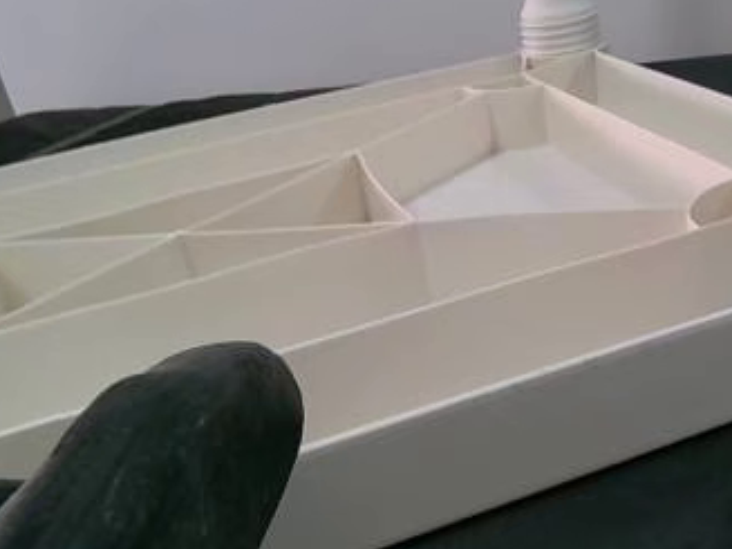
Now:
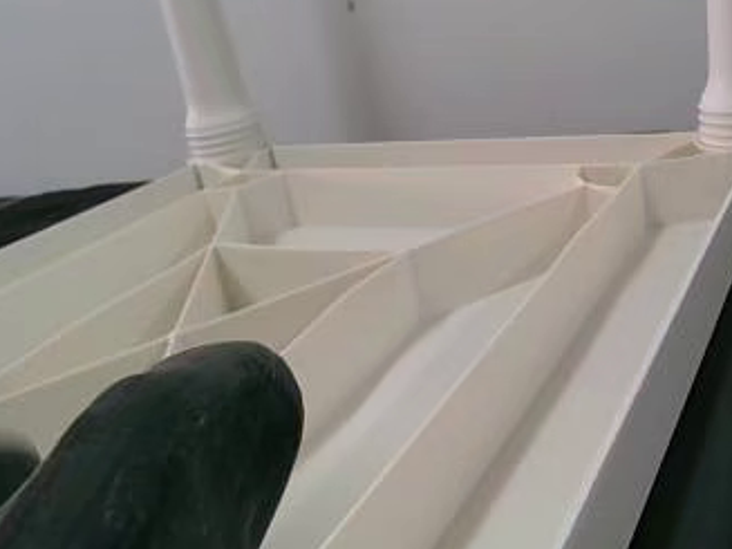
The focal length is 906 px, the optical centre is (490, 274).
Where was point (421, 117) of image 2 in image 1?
hidden
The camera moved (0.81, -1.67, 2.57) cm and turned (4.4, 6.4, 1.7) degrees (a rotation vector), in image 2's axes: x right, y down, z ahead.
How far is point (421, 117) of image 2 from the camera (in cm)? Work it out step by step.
Same point in image 1: hidden, so can't triangulate
Estimated depth ≈ 67.1 cm
